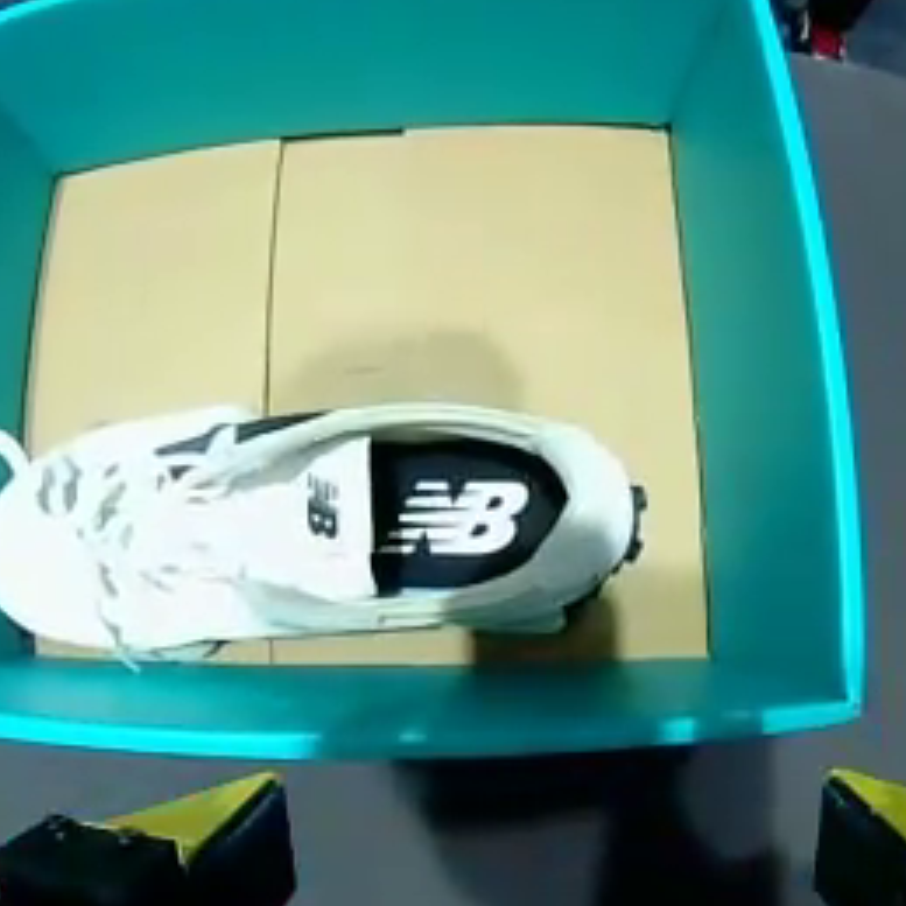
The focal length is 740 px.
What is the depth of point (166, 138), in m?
0.321
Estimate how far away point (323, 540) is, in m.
0.238
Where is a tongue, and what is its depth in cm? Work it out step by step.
Position in the image: (316, 519)
Edges: (316, 455), (322, 594)
Size in the image = √((322 - 316)² + (594 - 455)²) = 139 px
Real size ≈ 4.7 cm
Distance = focal length × real size / size in the image = 740 × 4.7 / 139 = 25.0 cm
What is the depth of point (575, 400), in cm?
35.4
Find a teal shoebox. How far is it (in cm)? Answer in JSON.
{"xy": [425, 29], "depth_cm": 27.6}
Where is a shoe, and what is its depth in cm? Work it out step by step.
Position in the image: (183, 536)
Edges: (297, 417), (313, 634)
Size in the image = √((313 - 297)² + (634 - 417)²) = 218 px
Real size ≈ 7.2 cm
Distance = focal length × real size / size in the image = 740 × 7.2 / 218 = 24.4 cm
